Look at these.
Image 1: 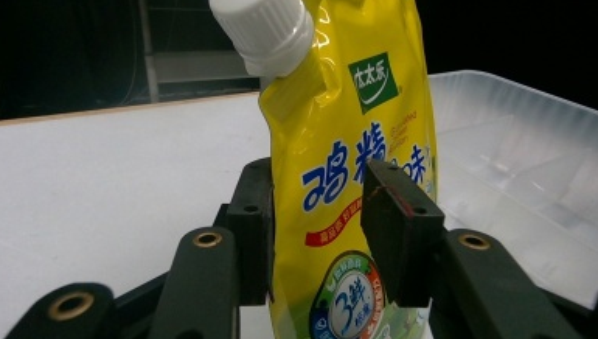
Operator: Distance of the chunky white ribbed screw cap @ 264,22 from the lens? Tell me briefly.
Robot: 7.6cm.
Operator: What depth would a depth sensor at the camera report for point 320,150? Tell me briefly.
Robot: Roughly 9.2cm from the viewpoint.
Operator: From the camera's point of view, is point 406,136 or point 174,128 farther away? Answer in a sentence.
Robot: The farther one is point 174,128.
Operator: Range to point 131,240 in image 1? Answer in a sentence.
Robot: It's about 25.1cm away.
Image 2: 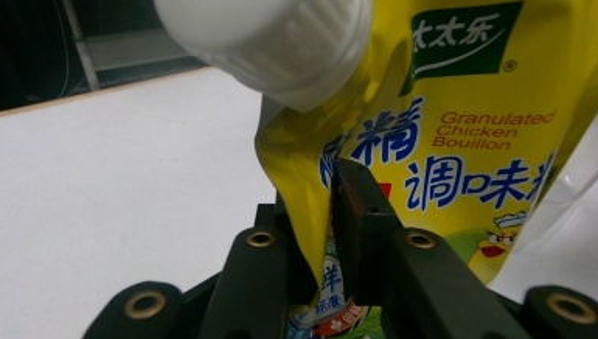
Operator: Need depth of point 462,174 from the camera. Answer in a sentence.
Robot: The depth is 10.3cm.
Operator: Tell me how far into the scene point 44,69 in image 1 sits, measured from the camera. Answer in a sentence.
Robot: Its depth is about 140.8cm.
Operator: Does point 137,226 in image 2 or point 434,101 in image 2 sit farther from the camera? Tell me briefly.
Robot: Looks like point 137,226 in image 2.
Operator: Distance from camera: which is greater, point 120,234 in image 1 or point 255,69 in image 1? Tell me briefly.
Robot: Farther: point 120,234 in image 1
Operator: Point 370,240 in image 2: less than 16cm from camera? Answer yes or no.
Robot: yes
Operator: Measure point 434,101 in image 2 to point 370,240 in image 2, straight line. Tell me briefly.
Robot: 4.6cm
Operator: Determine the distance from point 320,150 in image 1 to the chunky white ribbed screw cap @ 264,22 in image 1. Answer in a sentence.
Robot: My estimate is 3.5cm.
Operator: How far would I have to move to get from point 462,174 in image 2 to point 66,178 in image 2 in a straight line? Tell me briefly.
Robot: About 31.2cm apart.
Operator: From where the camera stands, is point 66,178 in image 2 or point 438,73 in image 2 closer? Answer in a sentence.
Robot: The closer one is point 438,73 in image 2.
